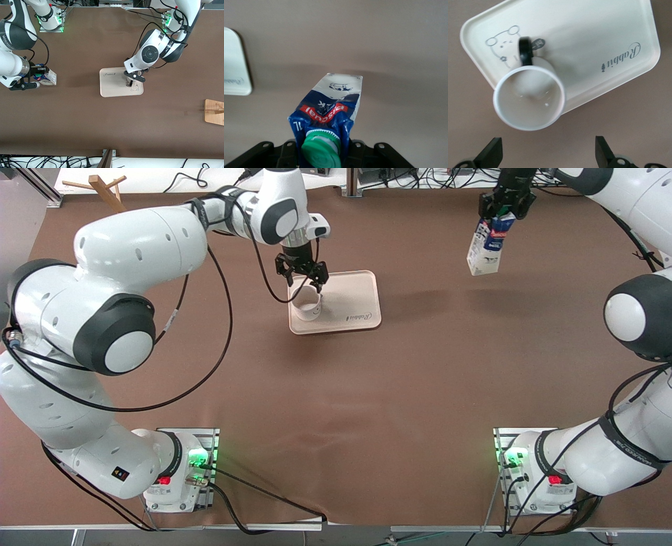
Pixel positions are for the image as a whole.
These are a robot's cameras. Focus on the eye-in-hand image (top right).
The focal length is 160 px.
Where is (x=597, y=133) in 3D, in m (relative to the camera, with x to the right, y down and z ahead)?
(0.086, 0.112, 0.360)

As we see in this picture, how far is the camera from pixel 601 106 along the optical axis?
0.34 meters

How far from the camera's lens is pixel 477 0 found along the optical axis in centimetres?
23.3

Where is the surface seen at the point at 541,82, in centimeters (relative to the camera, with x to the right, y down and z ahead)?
(-3.5, -0.4, 29.1)

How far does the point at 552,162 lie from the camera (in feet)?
1.22

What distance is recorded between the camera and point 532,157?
1.171 ft

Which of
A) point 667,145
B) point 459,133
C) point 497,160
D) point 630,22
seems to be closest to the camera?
point 497,160

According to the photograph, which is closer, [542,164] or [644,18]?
[644,18]

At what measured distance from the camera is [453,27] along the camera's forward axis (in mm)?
240

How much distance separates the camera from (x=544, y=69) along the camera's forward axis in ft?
0.69

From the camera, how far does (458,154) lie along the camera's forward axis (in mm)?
323

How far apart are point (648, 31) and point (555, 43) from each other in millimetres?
175

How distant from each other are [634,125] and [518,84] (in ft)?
0.92

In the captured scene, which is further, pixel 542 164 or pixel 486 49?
pixel 542 164

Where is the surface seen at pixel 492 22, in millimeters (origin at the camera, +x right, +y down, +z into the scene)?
(-107, -97, 245)

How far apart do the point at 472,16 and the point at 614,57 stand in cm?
25.2

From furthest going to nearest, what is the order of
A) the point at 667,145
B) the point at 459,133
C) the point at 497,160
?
the point at 667,145
the point at 459,133
the point at 497,160

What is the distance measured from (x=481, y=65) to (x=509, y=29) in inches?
3.07

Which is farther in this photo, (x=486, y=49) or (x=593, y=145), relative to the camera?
(x=593, y=145)

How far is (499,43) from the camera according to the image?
258 mm

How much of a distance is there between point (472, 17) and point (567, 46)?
6.12 inches

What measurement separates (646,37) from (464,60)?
1.075 feet

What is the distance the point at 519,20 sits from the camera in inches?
9.85
